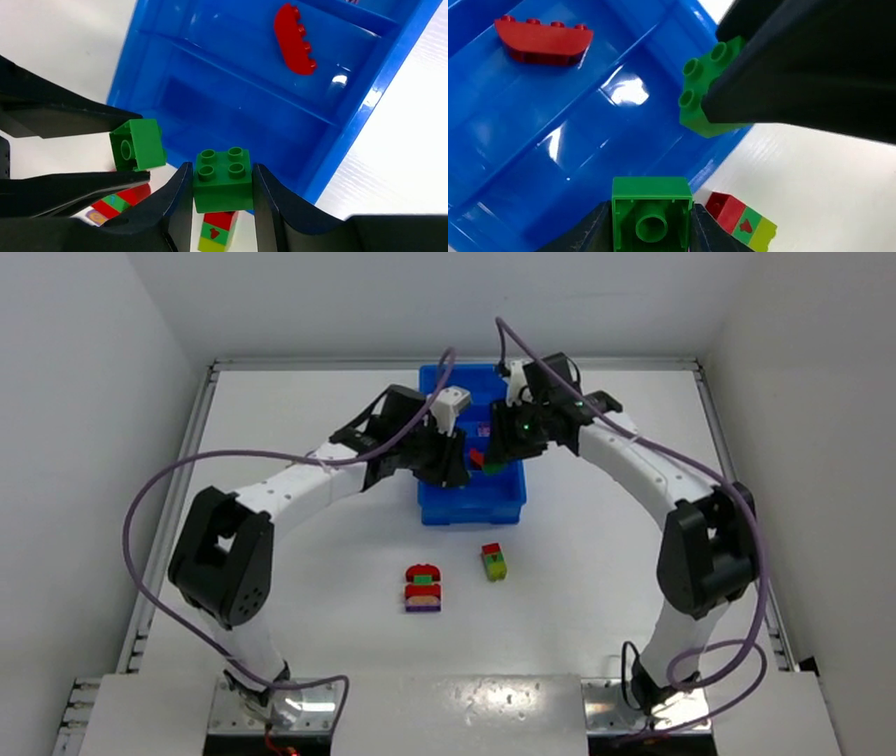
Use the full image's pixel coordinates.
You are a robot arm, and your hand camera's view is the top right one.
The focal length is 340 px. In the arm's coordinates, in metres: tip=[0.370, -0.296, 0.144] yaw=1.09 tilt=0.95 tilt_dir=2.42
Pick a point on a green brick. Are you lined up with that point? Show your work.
Green brick: at (650, 231)
Going straight down, the gripper lands at: (651, 209)
Gap right in the image ~ -0.003 m
Gap up in the image ~ -0.009 m
Image right, in the arm's axes = (cos(yaw), sin(yaw)) = (cos(1.09), sin(1.09)) = (0.462, 0.887)
Image up, in the arm's axes = (-sin(yaw), cos(yaw)) = (-0.887, 0.462)
Move = gap right * image right + gap up * image up = -0.003 * (0.462, 0.887) + (-0.009) * (-0.887, 0.462) = (0.007, -0.007) m
New position = tip + move = (0.370, -0.296) + (0.007, -0.007) = (0.377, -0.303) m
Length of the move = sqrt(0.007**2 + (-0.007)**2) = 0.010 m
Lined up (within 0.02 m)? 0.010 < 0.02, so yes
